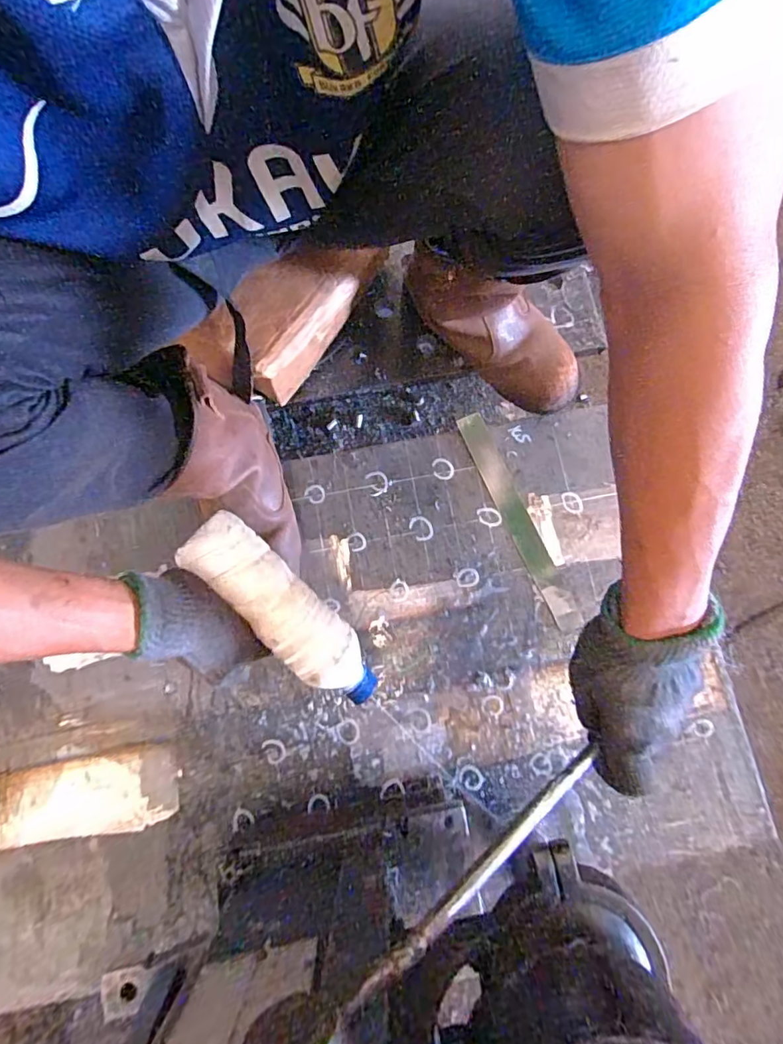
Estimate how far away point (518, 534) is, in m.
0.63
